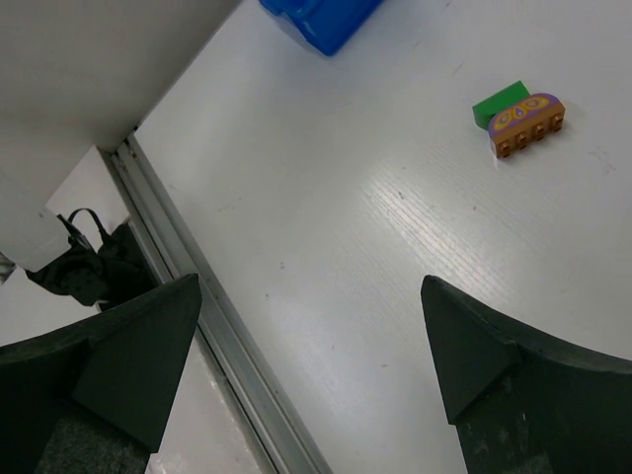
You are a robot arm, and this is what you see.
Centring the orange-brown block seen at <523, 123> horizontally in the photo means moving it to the left.
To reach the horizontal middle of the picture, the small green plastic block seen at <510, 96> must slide left.
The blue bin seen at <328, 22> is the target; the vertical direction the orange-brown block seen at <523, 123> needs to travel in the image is up.
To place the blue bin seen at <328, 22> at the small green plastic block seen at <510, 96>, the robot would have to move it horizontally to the right in the image.
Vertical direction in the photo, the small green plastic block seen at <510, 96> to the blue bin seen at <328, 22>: up.
